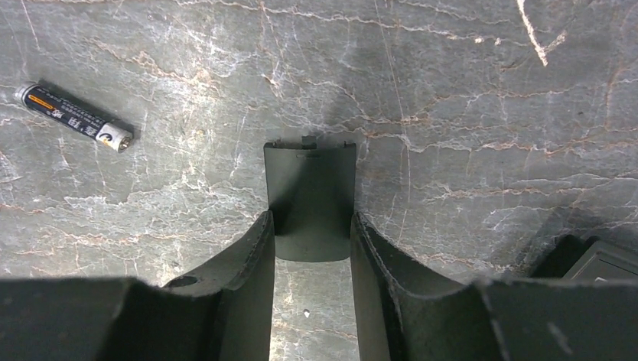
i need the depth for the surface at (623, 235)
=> The depth is 15.1 centimetres.
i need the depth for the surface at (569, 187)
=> The depth is 14.3 centimetres.
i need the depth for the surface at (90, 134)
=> The depth is 13.1 centimetres.
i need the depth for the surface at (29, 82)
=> The depth is 12.9 centimetres.
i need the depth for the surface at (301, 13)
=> The depth is 11.9 centimetres.
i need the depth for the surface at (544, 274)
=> The depth is 15.2 centimetres.
